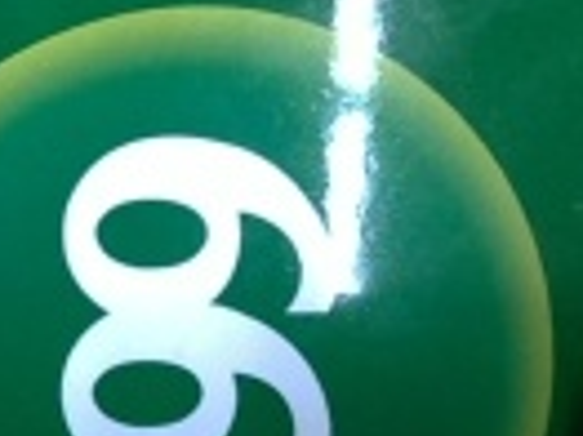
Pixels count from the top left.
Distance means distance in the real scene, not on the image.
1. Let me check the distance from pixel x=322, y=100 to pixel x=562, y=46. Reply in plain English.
Just about 19 millimetres.
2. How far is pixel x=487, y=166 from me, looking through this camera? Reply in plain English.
Approximately 80 millimetres.
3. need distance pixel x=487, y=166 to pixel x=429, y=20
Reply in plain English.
Around 12 millimetres, point to point.
